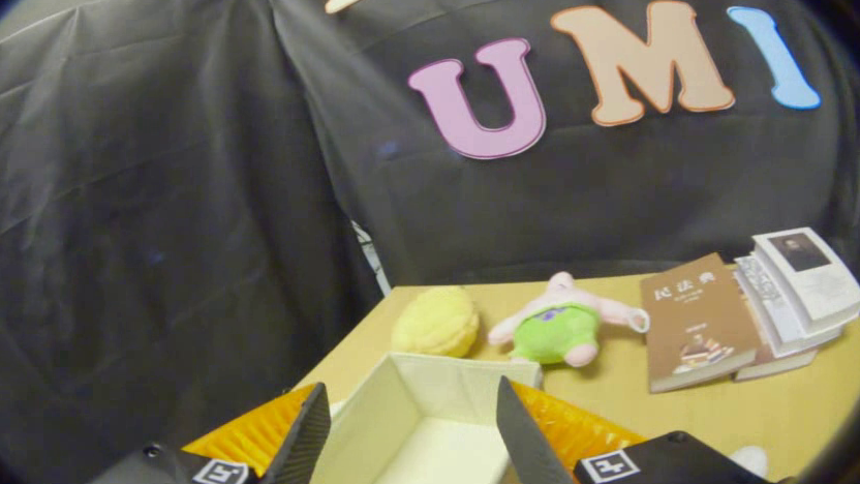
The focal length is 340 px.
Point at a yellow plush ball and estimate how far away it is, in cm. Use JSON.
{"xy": [436, 322], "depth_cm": 58.4}
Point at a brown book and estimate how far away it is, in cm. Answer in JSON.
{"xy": [695, 322], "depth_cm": 37.2}
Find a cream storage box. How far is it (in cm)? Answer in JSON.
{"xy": [377, 418], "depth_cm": 37.1}
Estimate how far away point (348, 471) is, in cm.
32.2
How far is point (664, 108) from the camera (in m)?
0.51
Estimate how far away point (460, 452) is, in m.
0.38
